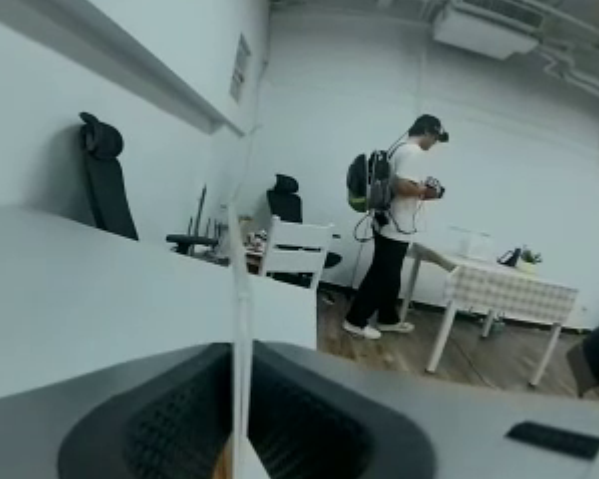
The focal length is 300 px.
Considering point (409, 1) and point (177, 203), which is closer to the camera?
point (177, 203)

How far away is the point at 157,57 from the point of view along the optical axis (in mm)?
1049

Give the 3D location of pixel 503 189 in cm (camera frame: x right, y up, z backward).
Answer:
(204.3, 44.6, -281.9)

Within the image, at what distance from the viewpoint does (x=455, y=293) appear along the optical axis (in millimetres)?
1773

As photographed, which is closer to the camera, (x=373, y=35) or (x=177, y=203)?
(x=177, y=203)

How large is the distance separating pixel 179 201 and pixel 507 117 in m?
3.164

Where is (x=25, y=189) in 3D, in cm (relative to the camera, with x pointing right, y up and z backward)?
(-88.7, 14.6, -72.8)

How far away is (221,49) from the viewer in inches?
65.96

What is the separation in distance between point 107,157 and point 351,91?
240.4 centimetres

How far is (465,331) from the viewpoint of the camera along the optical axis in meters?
2.675

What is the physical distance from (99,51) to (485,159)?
10.565ft

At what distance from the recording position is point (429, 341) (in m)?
2.326

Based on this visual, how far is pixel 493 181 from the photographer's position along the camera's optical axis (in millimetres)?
2808

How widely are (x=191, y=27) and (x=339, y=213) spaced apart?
2.068m

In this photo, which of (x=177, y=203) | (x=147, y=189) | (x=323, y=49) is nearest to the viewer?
(x=147, y=189)

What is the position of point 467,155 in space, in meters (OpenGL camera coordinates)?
(1.647, 0.768, -2.776)

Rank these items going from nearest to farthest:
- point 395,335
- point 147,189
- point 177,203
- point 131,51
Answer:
1. point 131,51
2. point 147,189
3. point 177,203
4. point 395,335

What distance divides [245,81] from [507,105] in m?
2.590

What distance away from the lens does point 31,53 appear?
1.929ft

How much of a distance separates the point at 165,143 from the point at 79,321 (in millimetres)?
1464

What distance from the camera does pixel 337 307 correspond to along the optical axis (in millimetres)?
2670

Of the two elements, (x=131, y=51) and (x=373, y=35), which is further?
(x=373, y=35)

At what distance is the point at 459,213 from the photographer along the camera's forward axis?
287.2 centimetres
